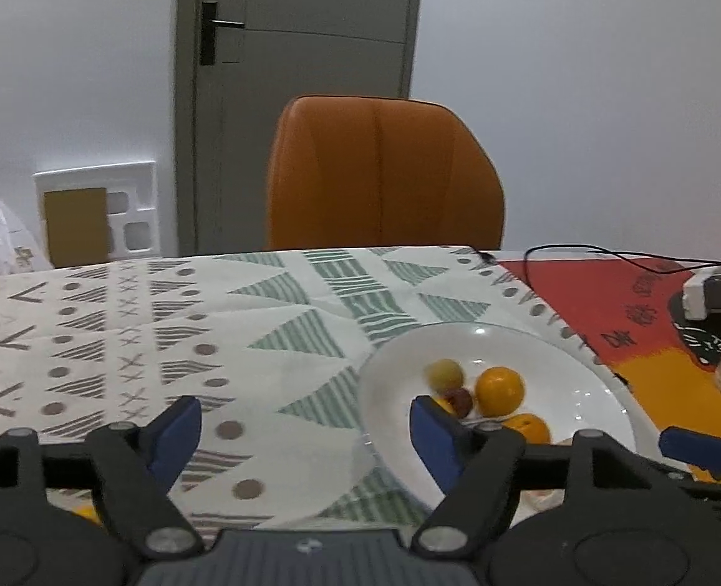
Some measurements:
The spot at pixel (x=212, y=148) has a depth from the camera of 60.3 inches.
The distance separating the spot at pixel (x=677, y=221) and the spot at pixel (x=696, y=323) is roughly 13.6 inches.
From the viewpoint of this photo, the spot at pixel (x=310, y=485) is 10.4 inches away.
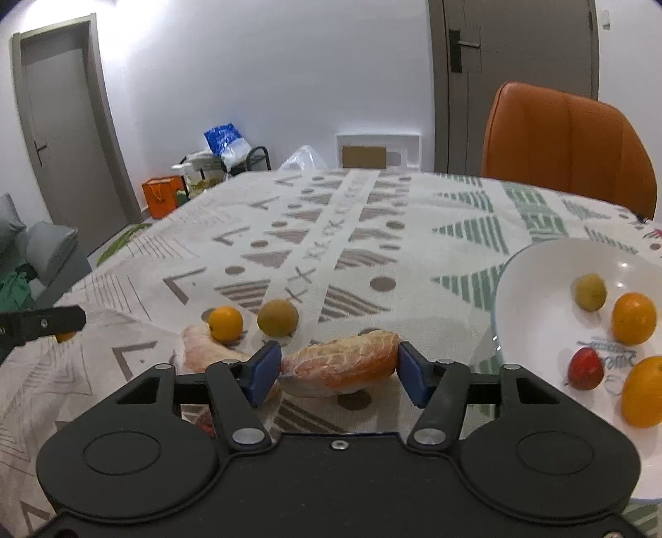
The spot at pixel (x=149, y=41) has a depth from the camera of 56.7 inches.
The distance separating the spot at pixel (x=123, y=237) and the spot at pixel (x=149, y=41) is roughly 63.6 inches.
From the viewpoint of this photo, the spot at pixel (x=378, y=146) is 59.5 inches away.
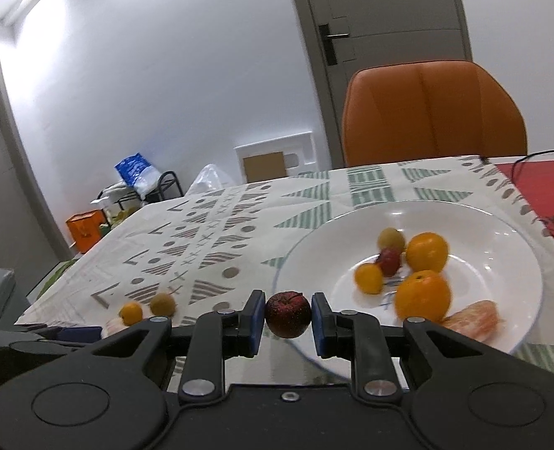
The spot at pixel (x=34, y=226) has a depth from the camera of 84.2 inches.
The distance separating the spot at pixel (x=122, y=138) and the spot at pixel (x=86, y=227) is roughly 33.3 inches.
From the viewpoint of this photo, the spot at pixel (x=122, y=138) is 74.9 inches away.
